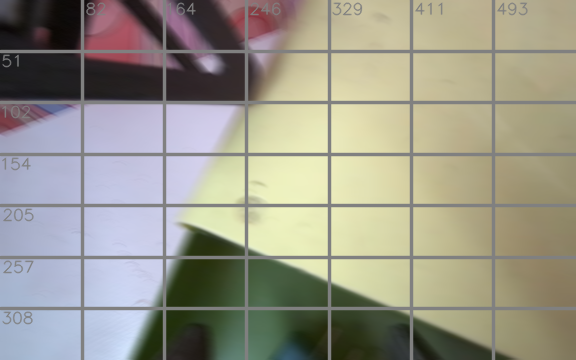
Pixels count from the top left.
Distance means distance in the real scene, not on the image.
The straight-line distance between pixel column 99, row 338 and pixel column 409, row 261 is thirty-three centimetres.
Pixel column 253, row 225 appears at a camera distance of nine centimetres.
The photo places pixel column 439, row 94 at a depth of eleven centimetres.
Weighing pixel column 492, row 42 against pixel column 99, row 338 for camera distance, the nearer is pixel column 492, row 42.
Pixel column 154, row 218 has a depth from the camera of thirty-three centimetres.
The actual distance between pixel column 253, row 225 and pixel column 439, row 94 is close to ten centimetres.
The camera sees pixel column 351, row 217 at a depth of nine centimetres.
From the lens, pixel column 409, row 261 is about eight centimetres away.
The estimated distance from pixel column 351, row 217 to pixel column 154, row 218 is thirty-one centimetres.
